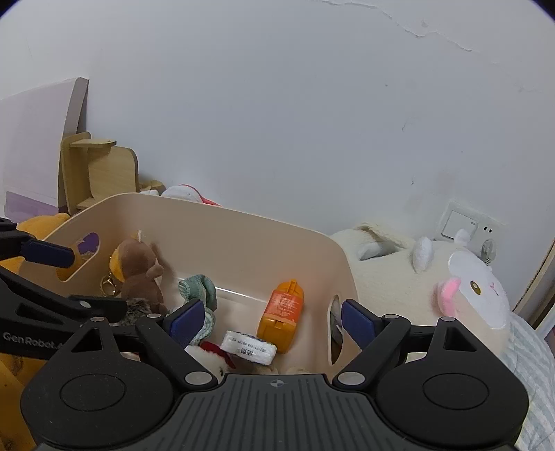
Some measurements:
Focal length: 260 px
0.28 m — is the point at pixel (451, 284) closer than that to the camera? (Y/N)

Y

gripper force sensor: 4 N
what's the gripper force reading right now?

the gripper force sensor reads 4 N.

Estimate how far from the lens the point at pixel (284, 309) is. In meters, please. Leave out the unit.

0.268

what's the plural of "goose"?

geese

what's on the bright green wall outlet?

the outlet is white, not green

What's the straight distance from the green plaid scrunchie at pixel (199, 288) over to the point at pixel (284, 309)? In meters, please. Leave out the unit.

0.091

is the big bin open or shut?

it's open at the top, with things visible inside.

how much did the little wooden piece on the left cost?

i can't tell its price from a photo.

